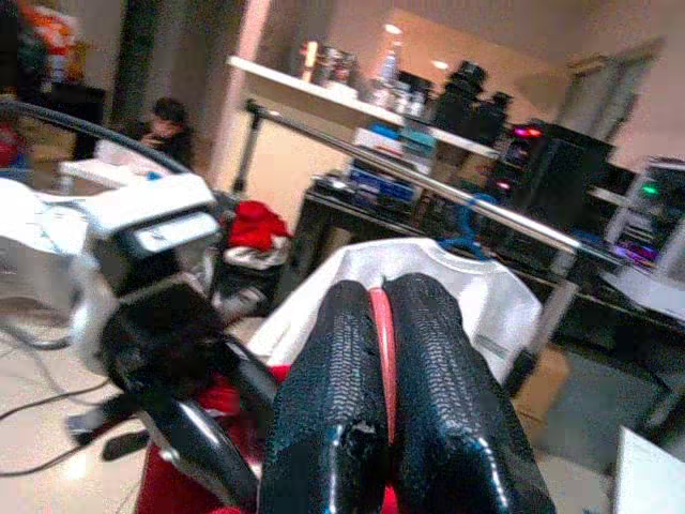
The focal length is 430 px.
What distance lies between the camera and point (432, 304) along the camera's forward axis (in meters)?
0.081

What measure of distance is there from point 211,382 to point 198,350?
2.0cm

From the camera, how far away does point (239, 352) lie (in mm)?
211

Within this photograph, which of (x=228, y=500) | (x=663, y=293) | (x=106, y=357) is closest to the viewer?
(x=228, y=500)

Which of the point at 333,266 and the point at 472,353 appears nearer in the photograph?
the point at 472,353

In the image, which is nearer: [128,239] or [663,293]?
[128,239]

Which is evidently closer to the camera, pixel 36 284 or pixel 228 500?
pixel 228 500

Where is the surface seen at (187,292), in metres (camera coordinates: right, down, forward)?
(-0.077, 0.021, 0.212)

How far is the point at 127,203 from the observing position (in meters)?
0.170

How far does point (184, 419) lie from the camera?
0.176 m

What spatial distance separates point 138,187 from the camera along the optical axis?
0.581 ft

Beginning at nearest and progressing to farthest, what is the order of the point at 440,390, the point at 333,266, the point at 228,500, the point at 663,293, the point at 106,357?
1. the point at 440,390
2. the point at 228,500
3. the point at 106,357
4. the point at 333,266
5. the point at 663,293

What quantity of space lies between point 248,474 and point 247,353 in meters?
0.061

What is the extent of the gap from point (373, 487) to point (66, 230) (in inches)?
10.01

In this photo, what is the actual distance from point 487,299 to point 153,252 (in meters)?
0.594

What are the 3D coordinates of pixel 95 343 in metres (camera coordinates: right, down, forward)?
(-0.121, 0.046, 0.208)

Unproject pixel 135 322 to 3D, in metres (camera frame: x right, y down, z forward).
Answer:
(-0.095, 0.034, 0.196)

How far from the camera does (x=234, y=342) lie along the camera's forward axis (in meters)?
0.216

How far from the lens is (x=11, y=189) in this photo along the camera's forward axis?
0.835ft

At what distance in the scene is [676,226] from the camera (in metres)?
1.272

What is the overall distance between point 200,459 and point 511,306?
23.98 inches

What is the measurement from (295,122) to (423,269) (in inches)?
16.34

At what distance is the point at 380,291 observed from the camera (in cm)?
8.9
